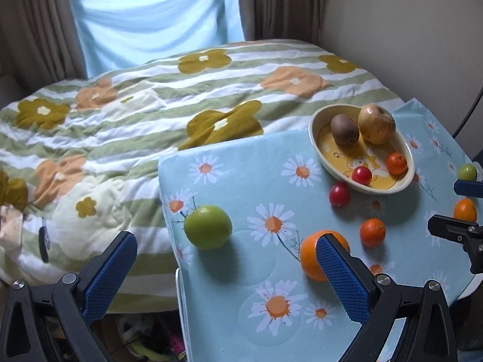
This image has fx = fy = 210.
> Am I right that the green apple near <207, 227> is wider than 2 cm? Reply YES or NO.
YES
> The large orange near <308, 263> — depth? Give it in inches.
7.6
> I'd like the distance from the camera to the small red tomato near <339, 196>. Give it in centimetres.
24.9
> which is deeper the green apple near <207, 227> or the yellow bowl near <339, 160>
yellow bowl
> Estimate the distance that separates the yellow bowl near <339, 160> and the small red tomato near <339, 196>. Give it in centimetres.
8.1
